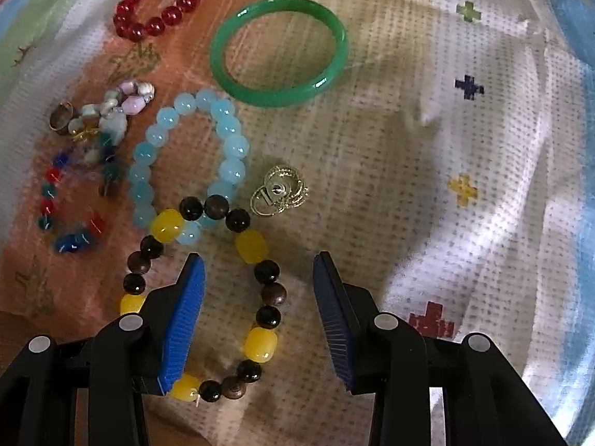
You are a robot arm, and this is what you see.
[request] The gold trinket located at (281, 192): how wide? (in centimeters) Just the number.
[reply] 2.4
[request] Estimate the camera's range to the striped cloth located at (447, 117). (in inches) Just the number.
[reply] 5.1
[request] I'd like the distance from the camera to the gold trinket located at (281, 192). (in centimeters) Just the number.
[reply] 13.4
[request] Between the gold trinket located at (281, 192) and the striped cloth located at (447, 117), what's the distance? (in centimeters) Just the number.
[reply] 8.6
